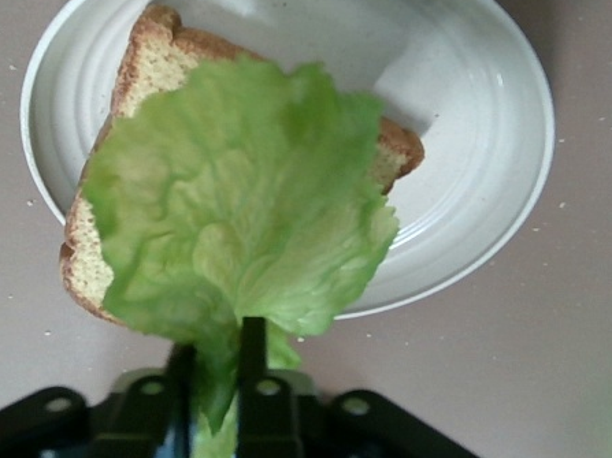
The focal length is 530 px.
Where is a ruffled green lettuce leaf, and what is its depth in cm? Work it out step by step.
Pixel: (243, 209)
Opposite edges: (118, 319), (375, 99)
Span in the image = √((375 - 118)² + (319 - 99)²) = 338 px
True span ≈ 9.9 cm
Distance from the camera = focal length · true span / span in the image = 530 · 9.9 / 338 = 15.5 cm
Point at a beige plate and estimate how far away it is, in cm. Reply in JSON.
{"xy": [449, 99], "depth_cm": 19.9}
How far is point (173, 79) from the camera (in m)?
0.18
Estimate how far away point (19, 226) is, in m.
0.29
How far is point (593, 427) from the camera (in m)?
0.40
